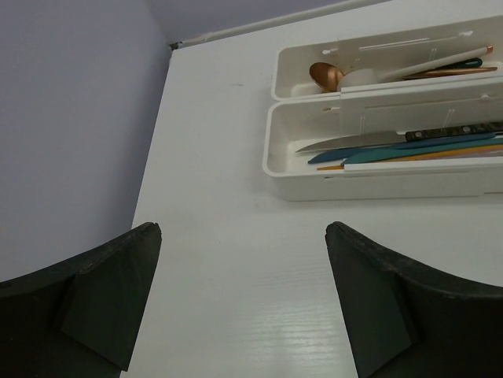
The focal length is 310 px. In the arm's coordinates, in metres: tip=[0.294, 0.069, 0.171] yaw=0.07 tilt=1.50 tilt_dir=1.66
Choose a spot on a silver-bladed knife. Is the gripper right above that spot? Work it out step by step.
Silver-bladed knife: pixel (381, 138)
Going straight down, the gripper lands at: (294, 310)
Gap right in the picture ≈ 0.117 m
Gap up in the picture ≈ 0.175 m
Picture right, in the arm's axes = (cos(yaw), sin(yaw)) = (cos(0.07), sin(0.07)) = (0.998, 0.070)
Picture up, in the arm's axes = (-sin(yaw), cos(yaw)) = (-0.070, 0.998)
Move = gap right * picture right + gap up * picture up = 0.117 * (0.998, 0.070) + 0.175 * (-0.070, 0.998) = (0.105, 0.183) m
Goal = tip + move = (0.294, 0.069) + (0.105, 0.183) = (0.399, 0.252) m
Length of the move = sqrt(0.105^2 + 0.183^2) = 0.211 m
Lined up (within 0.02 m)? 0.211 >= 0.02, so no
